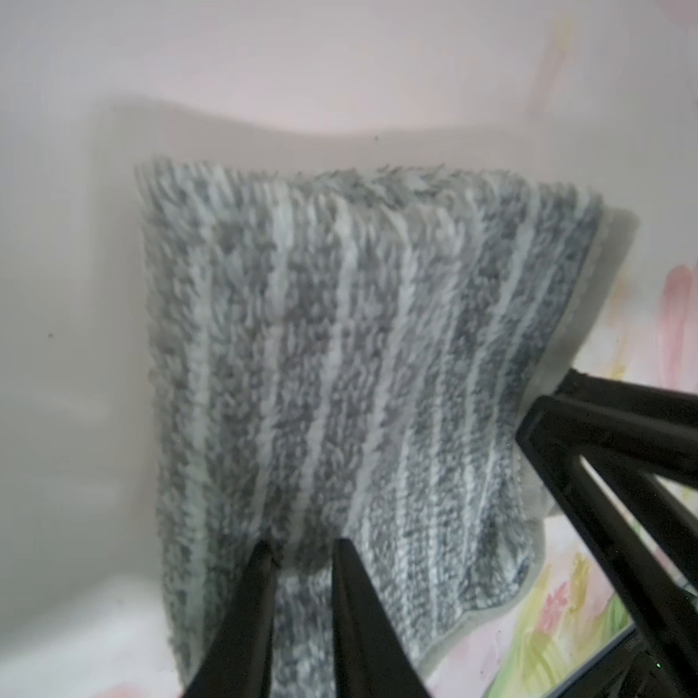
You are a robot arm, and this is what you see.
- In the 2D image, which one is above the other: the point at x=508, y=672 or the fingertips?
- the fingertips
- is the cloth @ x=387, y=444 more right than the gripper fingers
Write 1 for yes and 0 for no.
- 1
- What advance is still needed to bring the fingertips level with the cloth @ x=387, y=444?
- 0.017 metres
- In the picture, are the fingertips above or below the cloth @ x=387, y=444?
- below
